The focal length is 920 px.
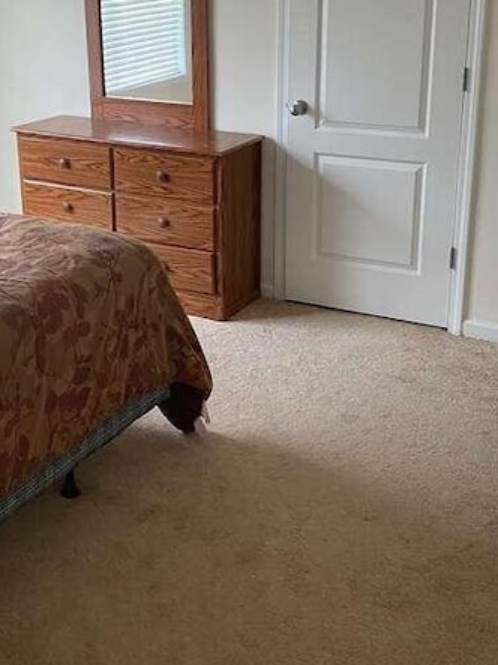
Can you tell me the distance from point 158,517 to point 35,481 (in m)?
0.42

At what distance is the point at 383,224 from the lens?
4.02 m

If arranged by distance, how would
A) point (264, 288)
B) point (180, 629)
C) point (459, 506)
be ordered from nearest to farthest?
1. point (180, 629)
2. point (459, 506)
3. point (264, 288)

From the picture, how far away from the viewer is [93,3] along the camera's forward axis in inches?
170

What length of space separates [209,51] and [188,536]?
2330 millimetres

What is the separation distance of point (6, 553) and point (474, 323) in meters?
2.22

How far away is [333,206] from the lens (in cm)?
411

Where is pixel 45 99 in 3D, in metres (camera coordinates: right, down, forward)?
(-1.07, -1.22, 4.69)

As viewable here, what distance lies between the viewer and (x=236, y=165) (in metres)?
3.96

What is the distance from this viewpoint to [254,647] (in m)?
2.31

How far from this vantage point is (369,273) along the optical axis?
13.6 feet

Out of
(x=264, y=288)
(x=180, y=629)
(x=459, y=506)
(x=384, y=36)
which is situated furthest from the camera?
(x=264, y=288)

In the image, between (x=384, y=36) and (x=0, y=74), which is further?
(x=0, y=74)

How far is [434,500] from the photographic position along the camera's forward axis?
9.49ft

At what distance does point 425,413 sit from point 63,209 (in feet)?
6.47

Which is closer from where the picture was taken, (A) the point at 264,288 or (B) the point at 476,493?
(B) the point at 476,493

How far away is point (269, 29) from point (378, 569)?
2.40 meters

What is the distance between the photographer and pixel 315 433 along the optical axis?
326 cm

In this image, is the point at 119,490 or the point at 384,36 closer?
the point at 119,490

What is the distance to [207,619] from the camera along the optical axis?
240cm

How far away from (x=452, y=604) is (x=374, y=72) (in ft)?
7.27

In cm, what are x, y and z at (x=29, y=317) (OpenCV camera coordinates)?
(-59, -4, 243)

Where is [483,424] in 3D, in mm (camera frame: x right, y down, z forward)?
(819, 313, 3325)
